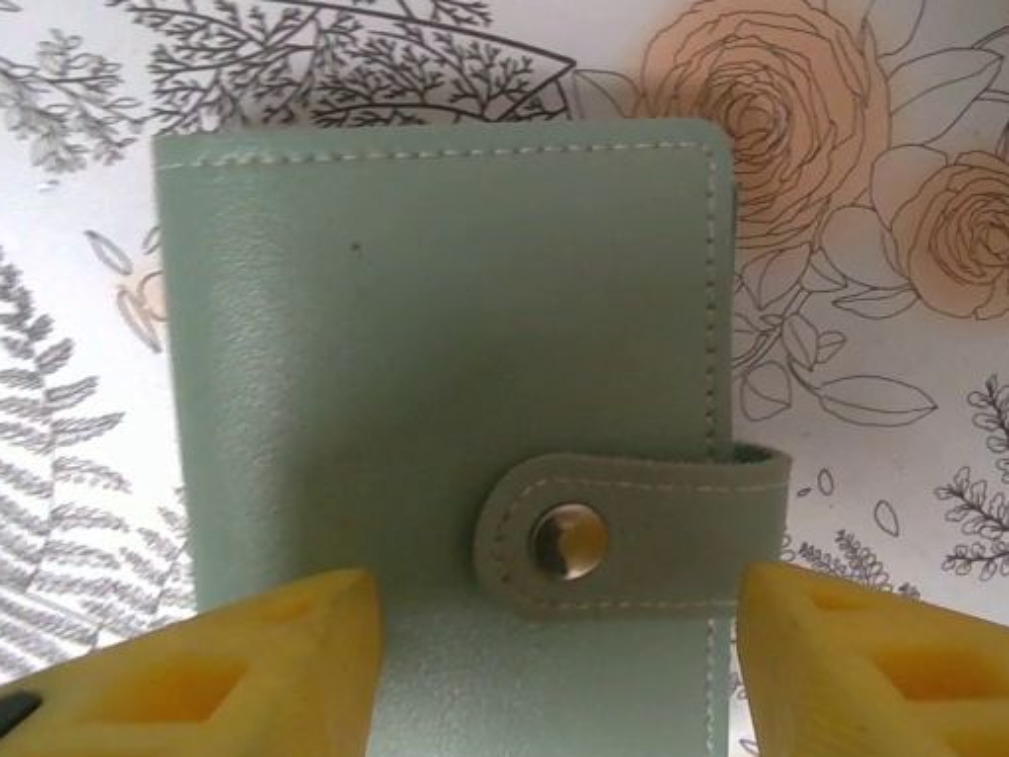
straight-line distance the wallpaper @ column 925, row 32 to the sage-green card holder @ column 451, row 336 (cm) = 8.6
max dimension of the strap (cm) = 4.1
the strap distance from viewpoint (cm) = 9.9
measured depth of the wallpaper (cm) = 11.7
